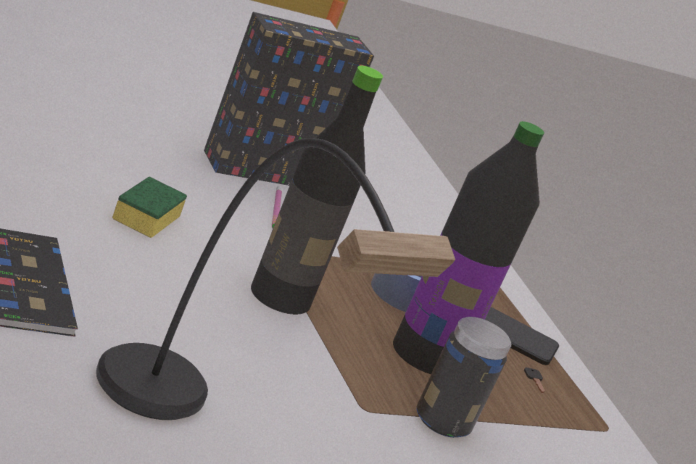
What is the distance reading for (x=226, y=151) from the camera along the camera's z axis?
1869 mm

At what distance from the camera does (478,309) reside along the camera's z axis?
1.574 metres

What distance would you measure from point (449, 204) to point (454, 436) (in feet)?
2.146

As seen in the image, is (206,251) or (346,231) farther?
(346,231)

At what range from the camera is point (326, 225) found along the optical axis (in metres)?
1.559

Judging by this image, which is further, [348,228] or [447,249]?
[348,228]

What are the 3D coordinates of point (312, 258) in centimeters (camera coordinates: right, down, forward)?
(-4.1, 3.0, 157.7)

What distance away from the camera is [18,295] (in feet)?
4.652

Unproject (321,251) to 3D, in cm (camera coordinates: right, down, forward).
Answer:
(-3.0, 2.2, 157.7)

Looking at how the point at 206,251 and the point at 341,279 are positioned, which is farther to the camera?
the point at 341,279

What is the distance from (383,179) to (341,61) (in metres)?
0.280

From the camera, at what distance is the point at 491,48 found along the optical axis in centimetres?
642.1

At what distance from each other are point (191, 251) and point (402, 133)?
2.337ft

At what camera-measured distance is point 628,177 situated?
549.3 cm

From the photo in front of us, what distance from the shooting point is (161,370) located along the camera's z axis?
137.7 cm

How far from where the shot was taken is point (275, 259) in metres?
1.587

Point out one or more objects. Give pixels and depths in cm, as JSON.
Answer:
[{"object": "box", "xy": [281, 94], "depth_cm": 185.0}, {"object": "bottle", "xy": [476, 247], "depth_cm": 153.4}]

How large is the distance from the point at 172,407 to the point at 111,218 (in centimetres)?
39.3
